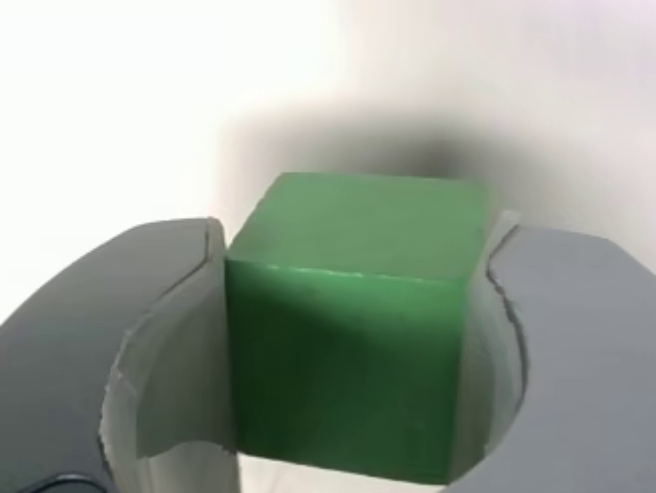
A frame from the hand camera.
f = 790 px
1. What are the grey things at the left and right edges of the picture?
Gripper fingers
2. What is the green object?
A cube-shaped block
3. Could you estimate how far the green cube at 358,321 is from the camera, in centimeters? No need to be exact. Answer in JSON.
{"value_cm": 11}
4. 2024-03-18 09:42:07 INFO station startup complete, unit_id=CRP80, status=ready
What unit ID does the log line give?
CRP80
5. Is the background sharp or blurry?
Blurry
